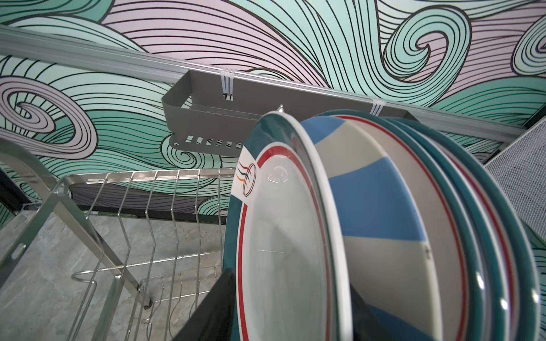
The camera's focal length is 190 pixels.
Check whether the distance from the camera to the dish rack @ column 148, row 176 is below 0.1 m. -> No.
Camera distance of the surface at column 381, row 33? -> 0.319 m.
